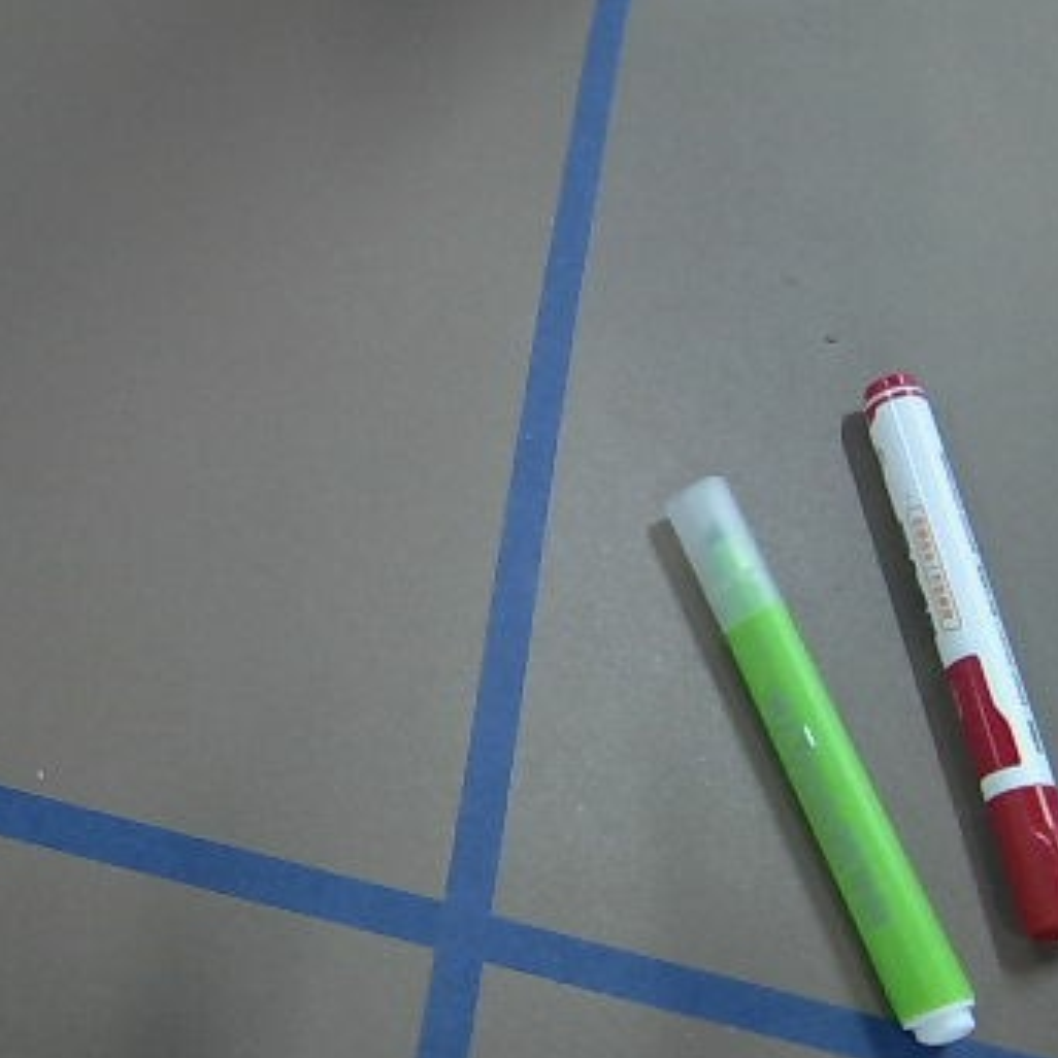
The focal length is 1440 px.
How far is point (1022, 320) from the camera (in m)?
0.39
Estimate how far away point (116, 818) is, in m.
0.29
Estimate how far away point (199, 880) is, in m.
0.28
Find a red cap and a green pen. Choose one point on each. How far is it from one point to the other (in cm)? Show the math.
Red cap: at (1031, 830), depth ≈ 31.1 cm
Green pen: at (929, 991), depth ≈ 29.0 cm
Gap in the image plane ≈ 4.3 cm
Depth gap = 31.1 - 29.0 = 2.1 cm
Straight-line distance = √(gap in the image plane² + depth gap²) = √(4.3² + 2.1²) = 4.8 cm
